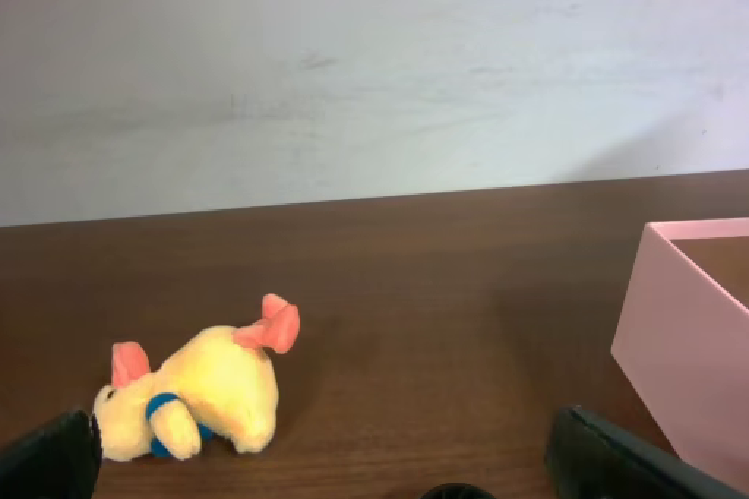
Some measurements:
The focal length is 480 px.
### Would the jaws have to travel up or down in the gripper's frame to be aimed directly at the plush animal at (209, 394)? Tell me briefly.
Move down.

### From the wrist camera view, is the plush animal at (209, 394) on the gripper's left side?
Yes.

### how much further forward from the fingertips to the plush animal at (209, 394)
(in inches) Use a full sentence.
The forward offset of the plush animal at (209, 394) from the gripper's fingertips along the approach axis is 5.9in.

